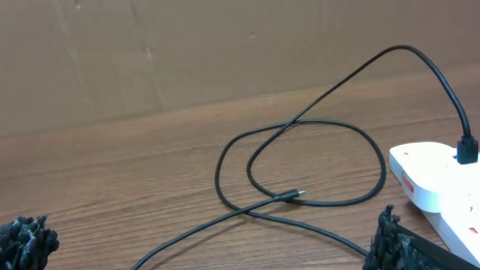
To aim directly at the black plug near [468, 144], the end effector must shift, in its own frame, down.
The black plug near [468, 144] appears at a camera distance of 27 centimeters.
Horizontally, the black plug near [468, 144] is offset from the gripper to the right.
